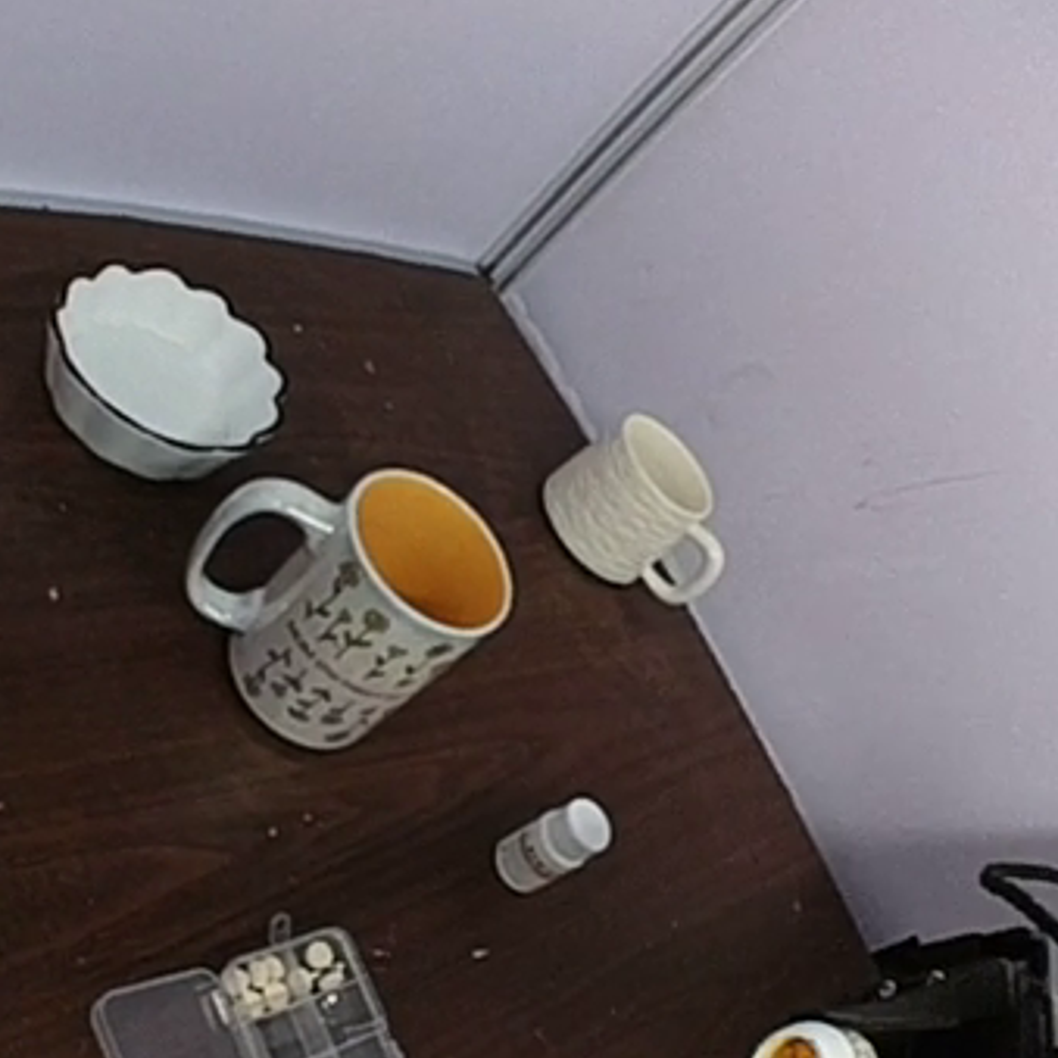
In the photo, compared with the small white bottle located at (x=569, y=834), is the flowered mug located at (x=360, y=647) down or up?
Answer: up
Getting the flowered mug located at (x=360, y=647) to the small white bottle located at (x=569, y=834) means moving it which way on screen, right or left?
Answer: right
Taking the cream mug located at (x=631, y=497) as the reference point, is the flowered mug located at (x=360, y=647) to the right or to the left in the picture?
Answer: left
Depth from the camera, the cream mug located at (x=631, y=497) as reference: is the flowered mug located at (x=360, y=647) farther or closer?
Answer: closer
